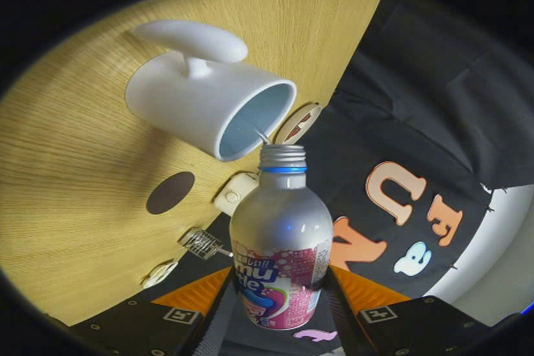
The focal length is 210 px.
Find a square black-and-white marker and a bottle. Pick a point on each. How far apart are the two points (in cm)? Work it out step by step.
Square black-and-white marker: pixel (181, 314), depth ≈ 6.8 cm
Bottle: pixel (281, 224), depth ≈ 10.6 cm
Gap in the image plane ≈ 6.2 cm
Depth gap = 10.6 − 6.8 = 3.8 cm
Total distance = √(gap in the image plane² + depth gap²) = √(6.2² + 3.8²) = 7.3 cm
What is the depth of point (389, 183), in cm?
71.2
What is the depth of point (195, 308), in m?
0.082
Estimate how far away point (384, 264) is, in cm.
69.4
